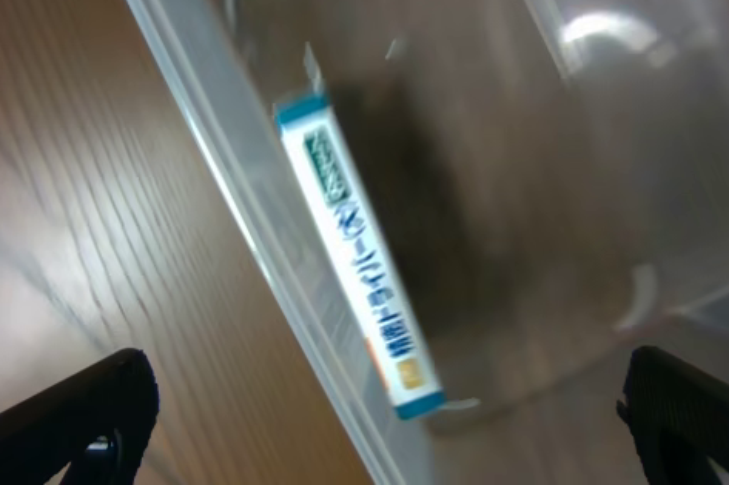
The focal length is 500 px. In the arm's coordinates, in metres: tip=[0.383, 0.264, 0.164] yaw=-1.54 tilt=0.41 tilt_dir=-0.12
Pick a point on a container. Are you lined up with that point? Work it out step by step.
Container: pixel (547, 76)
Where the gripper would land: (365, 291)
Gap right in the picture: about 0.101 m
Gap up in the picture: about 0.102 m
Picture right, in the arm's axes = (cos(yaw), sin(yaw)) = (cos(-1.54), sin(-1.54)) = (0.031, -1.000)
Picture up, in the arm's axes = (-sin(yaw), cos(yaw)) = (1.000, 0.031)
Move = gap right * picture right + gap up * picture up = 0.101 * (0.031, -1.000) + 0.102 * (1.000, 0.031) = (0.105, -0.098) m
Goal = tip + move = (0.383, 0.264) + (0.105, -0.098) = (0.488, 0.166) m
Distance to move = sqrt(0.105^2 + (-0.098)^2) = 0.144 m
Lined up (within 0.02 m)? 0.144 >= 0.02, so no
